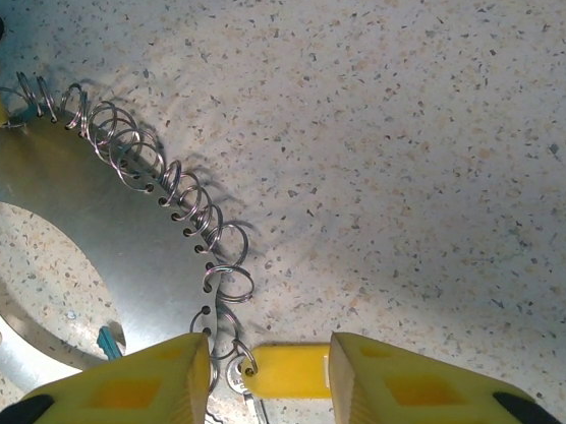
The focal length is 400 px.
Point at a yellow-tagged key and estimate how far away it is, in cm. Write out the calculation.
Location: (287, 371)
Opposite edges: (286, 344), (286, 399)
Apparent span = 399 - 344 = 55 px
Actual span ≈ 2.4 cm
Depth = focal length × actual span / apparent span = 400 × 2.4 / 55 = 17.5 cm
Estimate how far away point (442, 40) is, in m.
0.177
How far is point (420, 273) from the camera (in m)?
0.169
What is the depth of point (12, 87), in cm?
21.7
